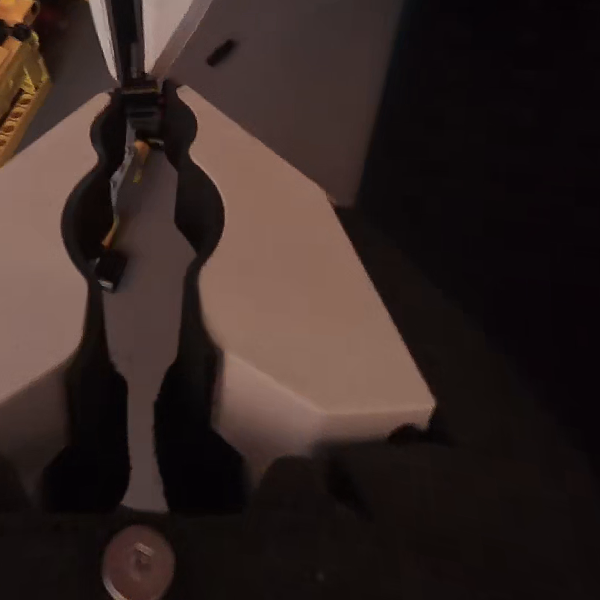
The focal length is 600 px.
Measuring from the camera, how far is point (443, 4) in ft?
0.829

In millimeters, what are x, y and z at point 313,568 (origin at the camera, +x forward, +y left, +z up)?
(58, 0, -21)

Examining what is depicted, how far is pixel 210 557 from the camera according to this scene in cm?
5.7

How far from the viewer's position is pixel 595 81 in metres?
0.230

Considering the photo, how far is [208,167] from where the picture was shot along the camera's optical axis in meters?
0.101

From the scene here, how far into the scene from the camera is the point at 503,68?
234mm

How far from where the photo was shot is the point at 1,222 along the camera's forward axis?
0.274 feet

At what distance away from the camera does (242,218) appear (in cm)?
9.4

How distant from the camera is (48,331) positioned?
7.2 centimetres

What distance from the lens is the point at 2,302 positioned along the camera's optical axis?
0.074 meters
